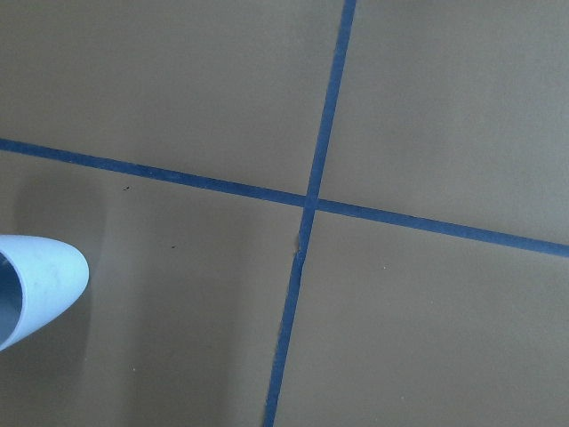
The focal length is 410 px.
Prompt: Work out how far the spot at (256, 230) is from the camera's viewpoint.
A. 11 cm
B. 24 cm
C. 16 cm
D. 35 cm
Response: D

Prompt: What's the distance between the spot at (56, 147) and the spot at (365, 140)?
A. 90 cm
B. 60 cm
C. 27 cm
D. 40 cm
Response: C

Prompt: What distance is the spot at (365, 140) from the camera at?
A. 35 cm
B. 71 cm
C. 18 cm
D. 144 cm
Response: A

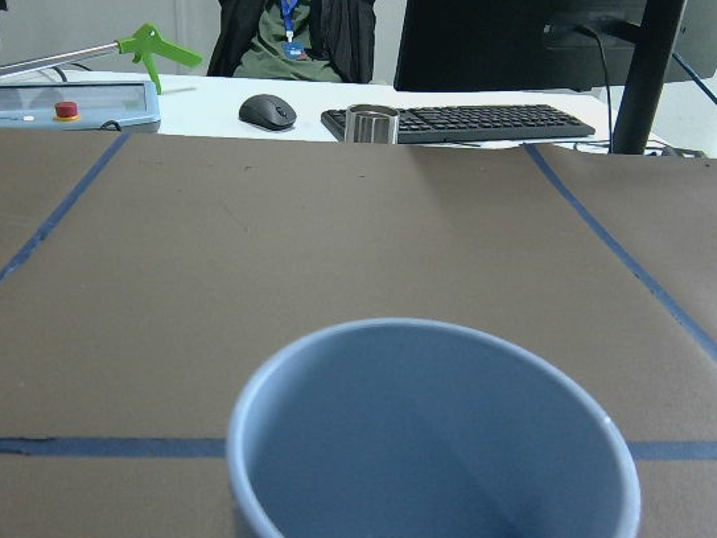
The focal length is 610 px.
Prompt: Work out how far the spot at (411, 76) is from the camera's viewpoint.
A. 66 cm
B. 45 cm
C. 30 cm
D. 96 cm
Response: A

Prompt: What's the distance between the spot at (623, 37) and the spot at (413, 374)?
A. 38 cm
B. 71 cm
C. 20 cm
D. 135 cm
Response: B

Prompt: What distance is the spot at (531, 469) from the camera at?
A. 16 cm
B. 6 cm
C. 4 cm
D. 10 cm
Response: A

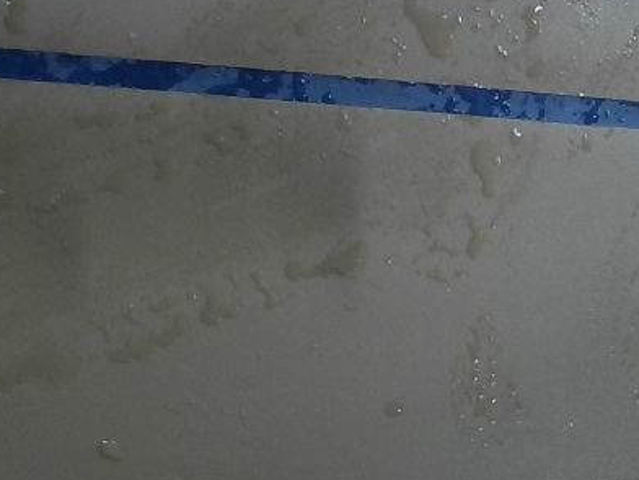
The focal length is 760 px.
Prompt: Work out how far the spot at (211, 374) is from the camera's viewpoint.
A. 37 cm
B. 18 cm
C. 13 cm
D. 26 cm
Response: D

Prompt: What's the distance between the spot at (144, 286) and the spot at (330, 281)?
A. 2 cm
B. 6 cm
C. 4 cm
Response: B

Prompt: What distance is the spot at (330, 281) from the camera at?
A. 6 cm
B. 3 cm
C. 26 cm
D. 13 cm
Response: C

